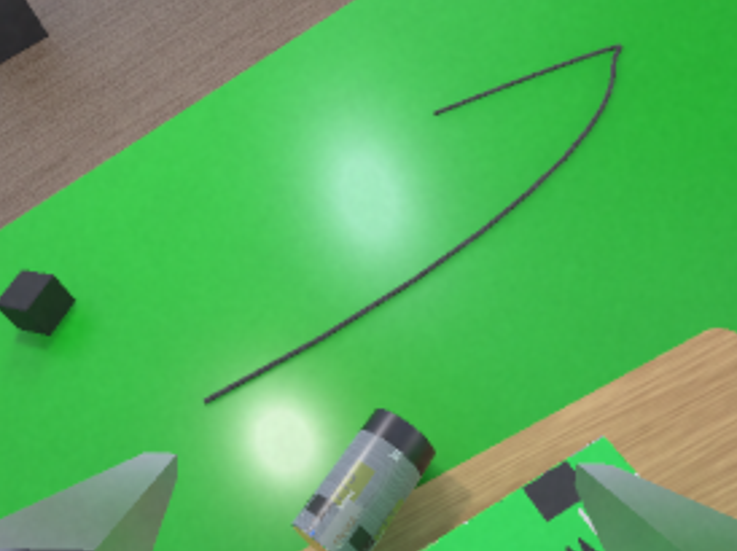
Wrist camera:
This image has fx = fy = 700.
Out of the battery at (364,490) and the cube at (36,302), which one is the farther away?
That would be the cube.

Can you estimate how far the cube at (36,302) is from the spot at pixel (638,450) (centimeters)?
It comes to 34.4 centimetres.

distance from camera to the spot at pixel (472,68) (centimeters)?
Roughly 51.1 centimetres.

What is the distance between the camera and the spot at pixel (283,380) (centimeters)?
The spot at pixel (283,380) sits about 37.4 centimetres away.

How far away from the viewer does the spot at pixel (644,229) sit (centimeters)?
I'd estimate 38.1 centimetres.

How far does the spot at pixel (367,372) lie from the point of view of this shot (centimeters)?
About 36.5 centimetres from the camera.

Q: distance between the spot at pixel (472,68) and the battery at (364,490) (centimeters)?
Close to 33.6 centimetres.

